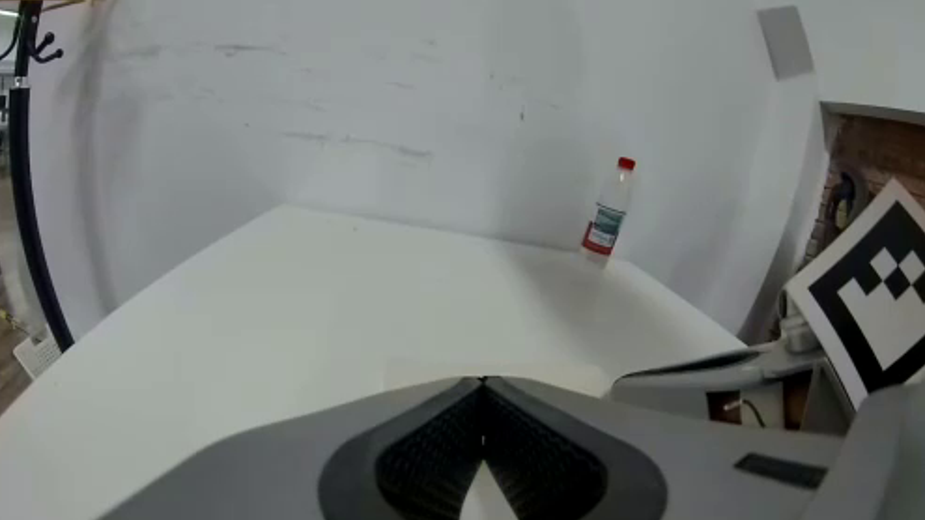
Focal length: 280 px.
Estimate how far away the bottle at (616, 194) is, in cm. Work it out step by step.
Physical span ≈ 20.6 cm
Edge pixels: (592, 257), (630, 159)
Span in pixels = √((630 - 592)² + (257 - 159)²) = 105 px
Depth = focal length · physical span / span in pixels = 280 · 20.6 / 105 = 54.9 cm
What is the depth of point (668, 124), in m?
0.598
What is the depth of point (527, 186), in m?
0.580
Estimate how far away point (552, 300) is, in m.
0.399
